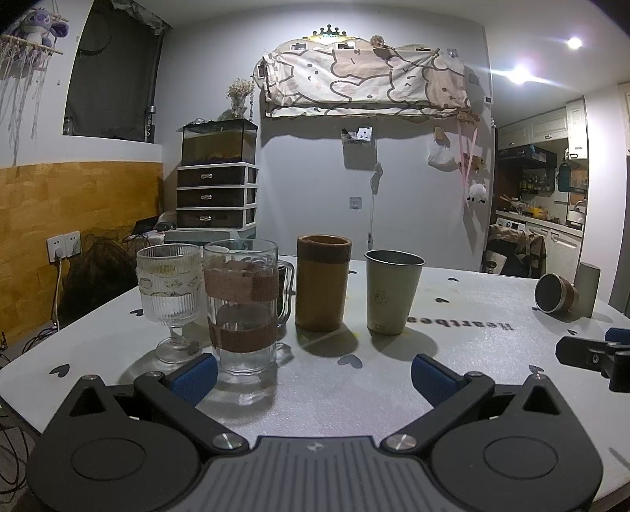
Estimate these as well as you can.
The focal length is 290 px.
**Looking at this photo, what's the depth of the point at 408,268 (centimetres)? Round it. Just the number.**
34

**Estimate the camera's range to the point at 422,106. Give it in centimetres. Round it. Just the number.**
103

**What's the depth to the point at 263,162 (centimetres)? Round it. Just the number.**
124

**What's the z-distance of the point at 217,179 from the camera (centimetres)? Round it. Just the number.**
108

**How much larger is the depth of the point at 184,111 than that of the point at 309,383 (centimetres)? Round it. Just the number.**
91

